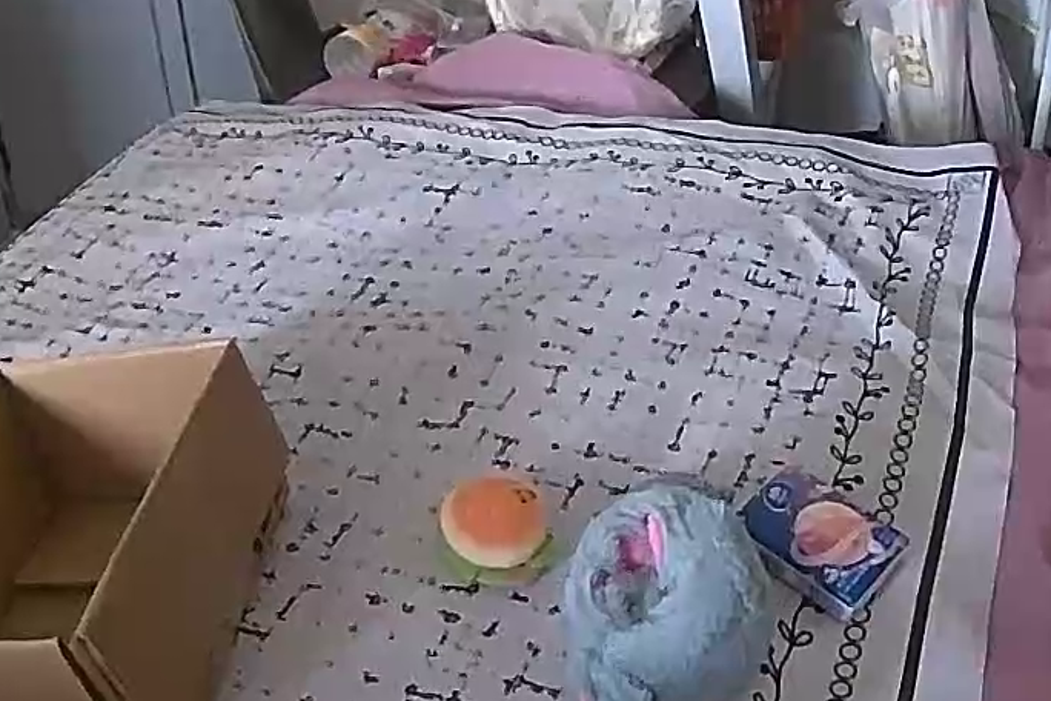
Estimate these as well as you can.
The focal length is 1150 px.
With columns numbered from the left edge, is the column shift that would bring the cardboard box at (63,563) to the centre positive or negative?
positive
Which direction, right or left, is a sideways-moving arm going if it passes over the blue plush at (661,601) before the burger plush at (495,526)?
left
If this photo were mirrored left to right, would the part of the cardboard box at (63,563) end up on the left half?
no
